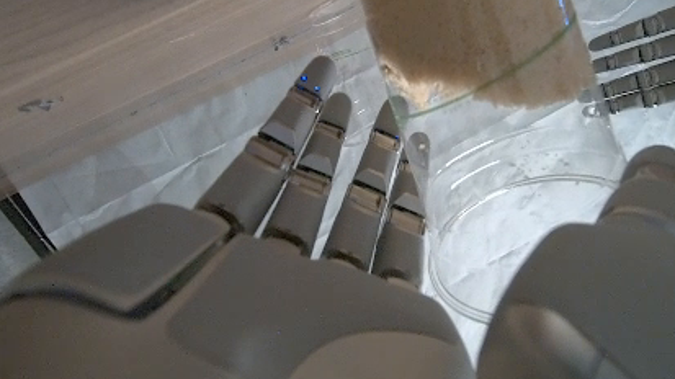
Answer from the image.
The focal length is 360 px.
(1) closest to cam between the spot at x=630, y=57 and the spot at x=13, y=213?
a: the spot at x=13, y=213
b: the spot at x=630, y=57
Solution: b
(2) is the spot at x=589, y=15 further away than 200 centimetres from cam
a: No
b: Yes
Solution: a
(3) Estimate the camera's range to the spot at x=263, y=90.
a: 37 centimetres
b: 71 centimetres
c: 134 centimetres
Solution: b
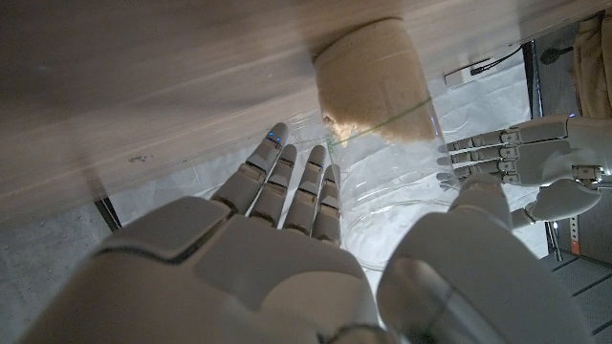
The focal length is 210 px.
(4) closest to cam between the spot at x=246, y=53 and the spot at x=196, y=116?
a: the spot at x=196, y=116
b: the spot at x=246, y=53
Solution: b
(5) is the spot at x=364, y=14 further away than 4 centimetres from cam
a: Yes
b: No
Solution: a
(6) Estimate the camera's range to the spot at x=231, y=39.
a: 8 centimetres
b: 14 centimetres
Solution: a
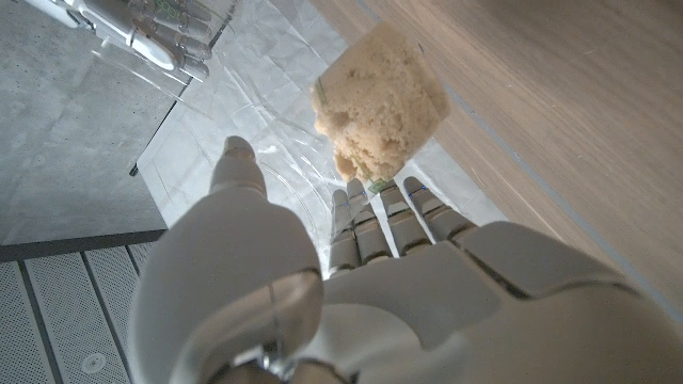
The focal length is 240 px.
(7) closest to cam between the spot at x=521, y=68 and the spot at x=238, y=125?
a: the spot at x=238, y=125
b: the spot at x=521, y=68
Solution: b
(8) is the spot at x=154, y=225 further away than 100 centimetres from cam
a: No
b: Yes
Solution: b
(9) Estimate the camera's range to the spot at x=536, y=41.
a: 9 centimetres
b: 31 centimetres
c: 17 centimetres
Solution: c
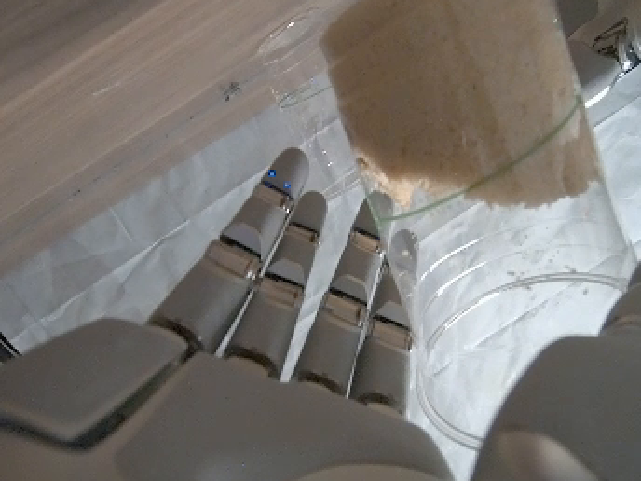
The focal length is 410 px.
(10) closest to cam between the spot at x=21, y=64 and the spot at x=282, y=27?
a: the spot at x=21, y=64
b: the spot at x=282, y=27
Solution: a
(11) is the spot at x=239, y=54 further away than 16 centimetres from cam
a: Yes
b: No
Solution: a
(12) Estimate the camera's range to the spot at x=73, y=58.
a: 20 centimetres
b: 9 centimetres
Solution: a
